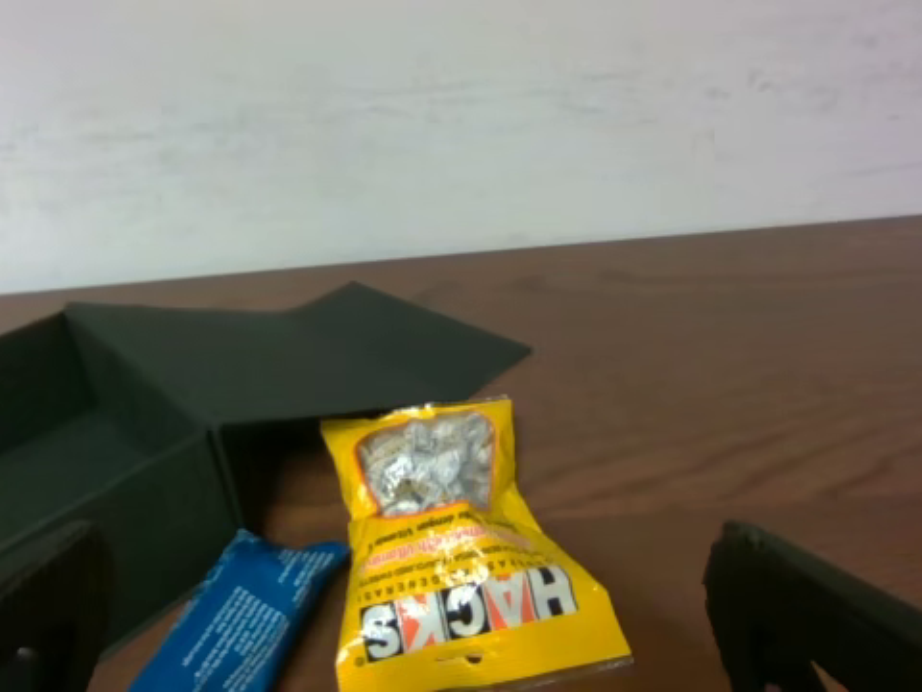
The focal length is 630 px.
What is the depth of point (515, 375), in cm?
42.5
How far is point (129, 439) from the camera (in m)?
0.392
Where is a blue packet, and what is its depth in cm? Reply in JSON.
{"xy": [235, 633], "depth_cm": 23.7}
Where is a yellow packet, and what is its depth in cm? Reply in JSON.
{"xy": [477, 612], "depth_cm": 24.8}
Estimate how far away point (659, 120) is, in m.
0.538
